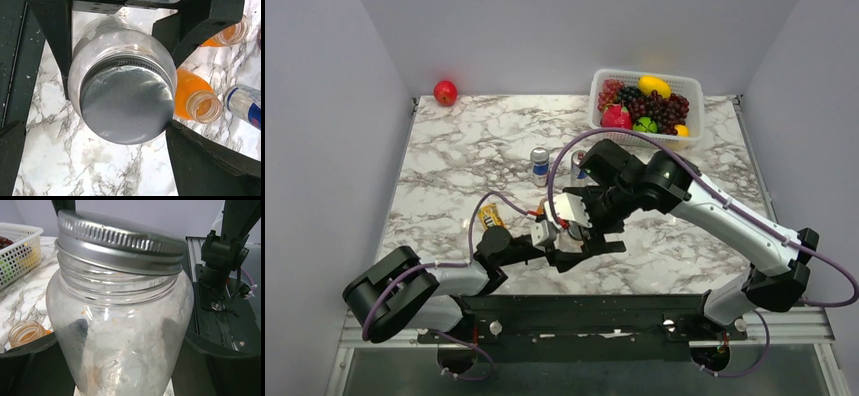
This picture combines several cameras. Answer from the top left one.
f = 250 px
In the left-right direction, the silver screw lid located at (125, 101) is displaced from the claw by 18mm to the right.
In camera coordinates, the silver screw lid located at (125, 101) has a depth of 138mm.
